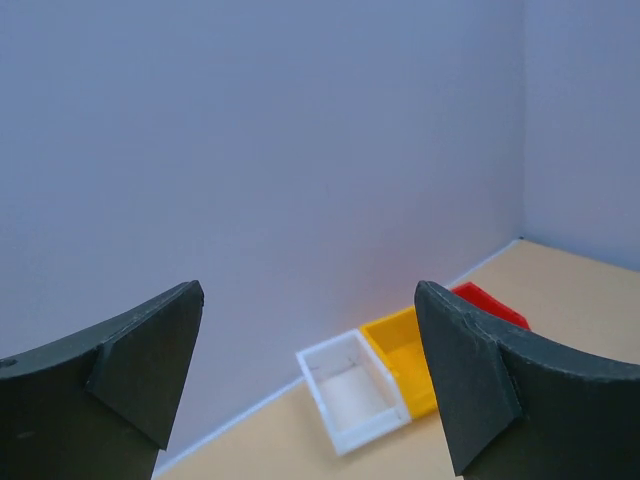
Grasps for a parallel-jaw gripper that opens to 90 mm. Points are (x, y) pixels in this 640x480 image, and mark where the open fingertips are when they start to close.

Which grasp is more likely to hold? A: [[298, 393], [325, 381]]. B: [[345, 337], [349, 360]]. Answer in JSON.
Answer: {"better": "A", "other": "blocked"}

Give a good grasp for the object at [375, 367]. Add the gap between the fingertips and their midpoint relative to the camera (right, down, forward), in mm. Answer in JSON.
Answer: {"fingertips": [[362, 371], [391, 357]], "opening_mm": 54, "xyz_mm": [90, 198, 652]}

